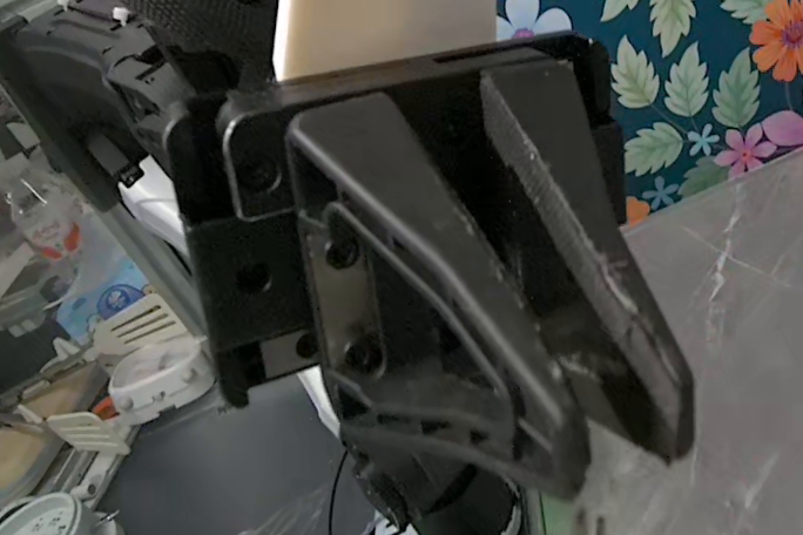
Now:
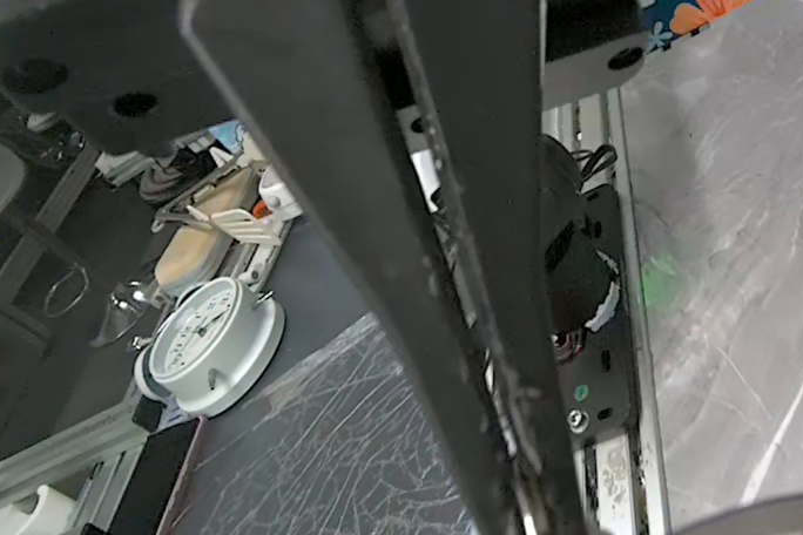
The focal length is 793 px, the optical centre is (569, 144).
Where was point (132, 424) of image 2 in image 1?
out of view
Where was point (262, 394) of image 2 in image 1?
out of view
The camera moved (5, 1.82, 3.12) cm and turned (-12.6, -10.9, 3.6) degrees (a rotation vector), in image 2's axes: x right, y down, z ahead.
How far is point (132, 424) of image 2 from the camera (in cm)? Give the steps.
Same point in image 1: out of view, so can't triangulate
Depth by eye ≈ 73.6 cm
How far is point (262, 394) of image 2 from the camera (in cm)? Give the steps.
Same point in image 1: out of view, so can't triangulate
Depth by eye ≈ 68.2 cm
